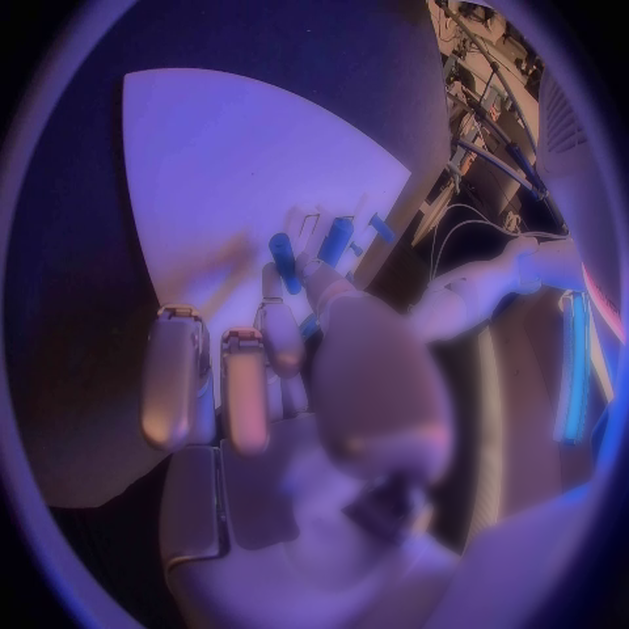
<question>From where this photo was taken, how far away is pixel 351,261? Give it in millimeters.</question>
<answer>roughly 330 mm</answer>
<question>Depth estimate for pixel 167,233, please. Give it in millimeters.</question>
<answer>roughly 71 mm</answer>
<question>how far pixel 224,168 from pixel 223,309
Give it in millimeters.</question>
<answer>roughly 102 mm</answer>
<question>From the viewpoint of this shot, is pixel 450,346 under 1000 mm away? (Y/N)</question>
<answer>N</answer>
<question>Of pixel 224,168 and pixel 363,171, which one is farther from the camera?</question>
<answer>pixel 363,171</answer>
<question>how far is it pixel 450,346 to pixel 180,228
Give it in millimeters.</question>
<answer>roughly 2343 mm</answer>
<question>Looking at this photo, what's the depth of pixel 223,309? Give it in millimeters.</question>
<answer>roughly 150 mm</answer>
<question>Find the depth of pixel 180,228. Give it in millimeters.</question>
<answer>roughly 76 mm</answer>
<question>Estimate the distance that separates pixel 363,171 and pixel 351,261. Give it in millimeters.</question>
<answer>roughly 174 mm</answer>
